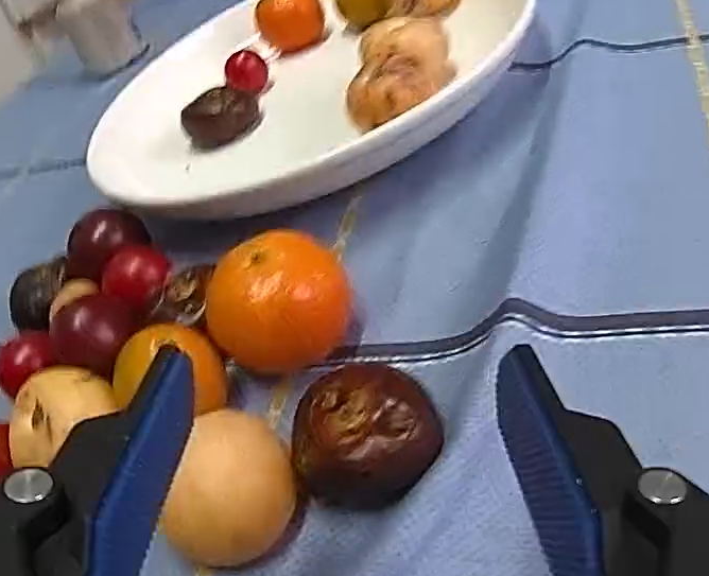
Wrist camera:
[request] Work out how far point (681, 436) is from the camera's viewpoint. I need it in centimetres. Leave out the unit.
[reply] 15.2
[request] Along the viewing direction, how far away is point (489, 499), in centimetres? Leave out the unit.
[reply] 16.3
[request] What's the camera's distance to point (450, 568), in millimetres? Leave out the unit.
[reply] 153
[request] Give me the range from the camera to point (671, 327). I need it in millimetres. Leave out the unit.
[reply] 175
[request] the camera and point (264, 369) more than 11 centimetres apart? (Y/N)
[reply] Y
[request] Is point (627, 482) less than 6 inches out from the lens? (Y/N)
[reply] Y
